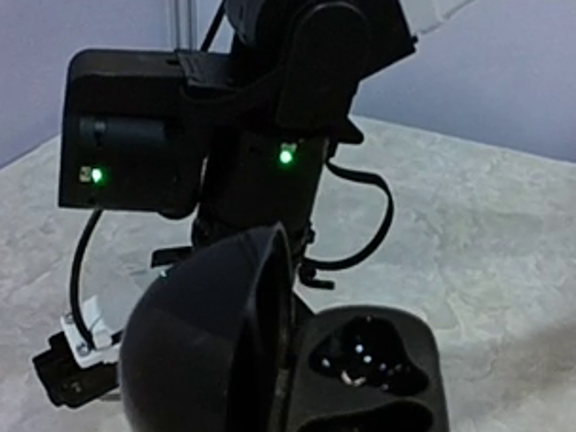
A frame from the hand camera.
The open glossy black charging case @ <359, 427> and the spot at pixel <336, 243>: which one is nearer to the camera?
open glossy black charging case @ <359, 427>
Range to the spot at pixel <558, 417> (cm)? Leave out the unit.
40.0
Find the real distance, not the image one, between the spot at pixel <218, 370> and the open glossy black charging case @ <359, 427>. Use cm. Leave out the unit.
1.8
The spot at pixel <421, 277> or the spot at pixel <179, 131>: which one is farther away from the camera?
spot at pixel <421, 277>
Distance from the spot at pixel <436, 118> to the spot at pixel <421, 277> (cm)? Leave out the unit.
36.6
Camera distance of the spot at pixel <436, 118> (cm)? Leave out the unit.
84.1
Tell me if the spot at pixel <313, 90> is nearer to the camera than 11 cm. True or false?
False.
